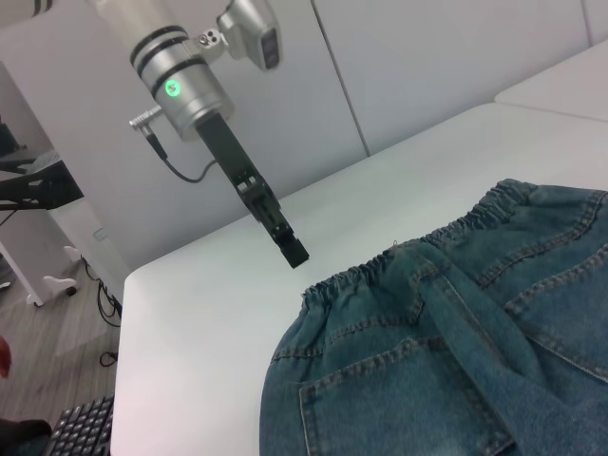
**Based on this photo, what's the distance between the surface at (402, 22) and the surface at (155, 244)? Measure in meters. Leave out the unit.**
0.44

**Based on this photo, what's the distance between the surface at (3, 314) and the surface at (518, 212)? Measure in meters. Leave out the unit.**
3.04

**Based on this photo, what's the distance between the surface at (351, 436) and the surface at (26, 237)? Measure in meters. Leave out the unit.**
2.85

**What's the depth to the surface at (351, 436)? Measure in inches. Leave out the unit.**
14

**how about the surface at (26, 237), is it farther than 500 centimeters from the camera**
No

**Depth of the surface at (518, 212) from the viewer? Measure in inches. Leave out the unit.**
19

